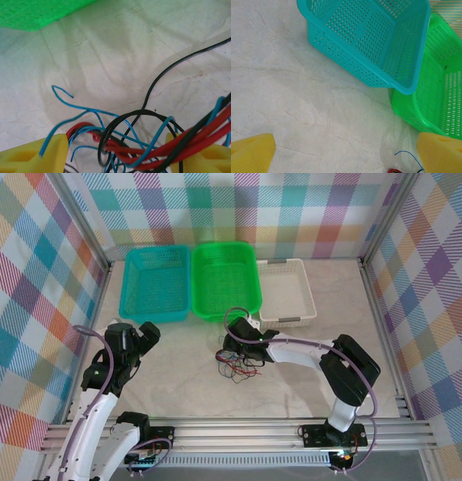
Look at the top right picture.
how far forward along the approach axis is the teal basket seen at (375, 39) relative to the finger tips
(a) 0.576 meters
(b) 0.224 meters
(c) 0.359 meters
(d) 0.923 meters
c
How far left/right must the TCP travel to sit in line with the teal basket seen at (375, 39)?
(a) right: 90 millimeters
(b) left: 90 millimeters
a
